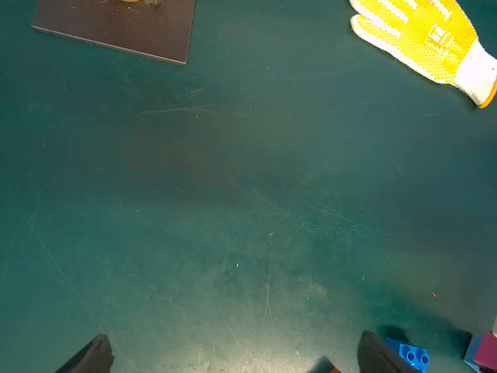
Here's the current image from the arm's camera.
> State whether the metal base plate at x=147, y=28 appears left or right of the gripper.
left
> How far in front of the tool tip does the metal base plate at x=147, y=28 sit along the gripper's axis, ignoring sideways offset?
approximately 9.4 inches
> As viewed from the wrist camera, by how much is the metal base plate at x=147, y=28 above or below the gripper's line?
4.5 inches up
